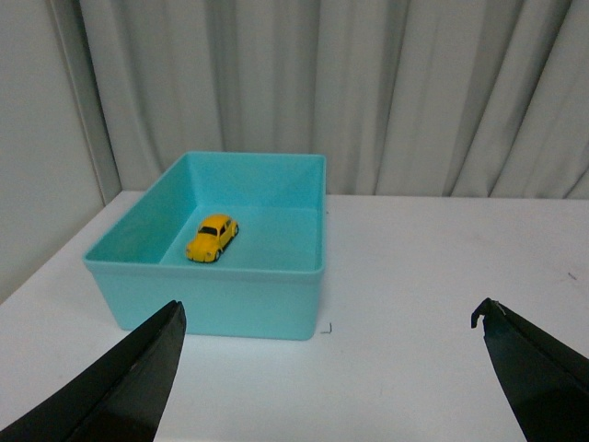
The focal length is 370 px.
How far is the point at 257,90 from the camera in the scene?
23.08 inches

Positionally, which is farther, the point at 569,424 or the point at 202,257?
the point at 202,257

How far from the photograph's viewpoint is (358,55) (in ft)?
1.793

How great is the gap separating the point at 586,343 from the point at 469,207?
0.339 meters

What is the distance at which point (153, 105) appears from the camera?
611mm

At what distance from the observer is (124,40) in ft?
1.817

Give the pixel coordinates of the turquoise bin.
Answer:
(222, 298)

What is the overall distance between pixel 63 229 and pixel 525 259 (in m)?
0.706

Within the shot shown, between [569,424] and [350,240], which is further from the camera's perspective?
[350,240]

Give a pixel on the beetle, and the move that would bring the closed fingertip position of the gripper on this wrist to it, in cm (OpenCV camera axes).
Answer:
(213,238), offset (-12.2, -0.5, 41.0)

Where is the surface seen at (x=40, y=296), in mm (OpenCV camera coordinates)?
(-332, 92, 477)

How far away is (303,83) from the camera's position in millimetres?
582

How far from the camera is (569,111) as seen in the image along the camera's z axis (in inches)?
22.79

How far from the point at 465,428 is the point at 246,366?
8.53 inches

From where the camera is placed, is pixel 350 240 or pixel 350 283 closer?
pixel 350 283

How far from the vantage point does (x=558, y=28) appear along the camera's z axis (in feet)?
1.718

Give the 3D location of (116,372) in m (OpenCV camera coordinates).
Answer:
(-0.035, 0.029, 0.071)

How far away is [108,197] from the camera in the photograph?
2.154 feet

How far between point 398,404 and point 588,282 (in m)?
0.369
